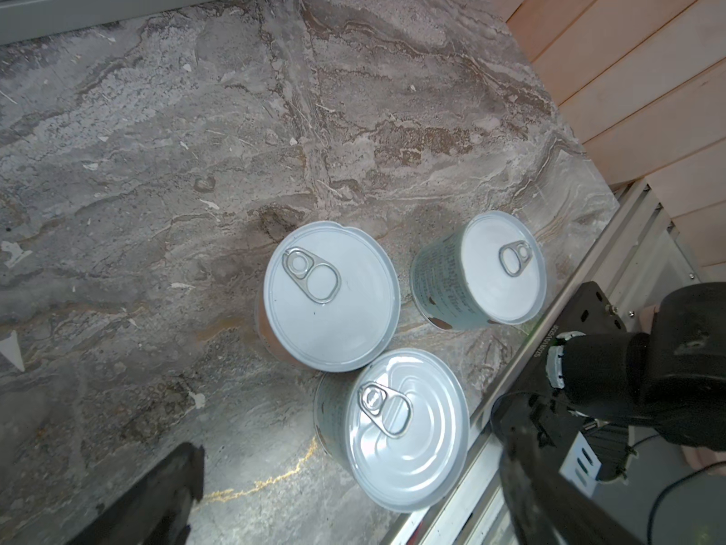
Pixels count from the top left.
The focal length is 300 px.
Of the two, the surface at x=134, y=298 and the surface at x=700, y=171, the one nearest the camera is the surface at x=134, y=298.
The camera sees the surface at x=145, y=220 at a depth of 18.5 cm.
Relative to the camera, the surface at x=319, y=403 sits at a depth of 19.0 cm.
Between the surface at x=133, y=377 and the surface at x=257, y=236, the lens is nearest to the surface at x=133, y=377.
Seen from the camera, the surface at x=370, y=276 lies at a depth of 17.0 cm.
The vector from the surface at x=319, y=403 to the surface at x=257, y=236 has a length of 11.2 cm.
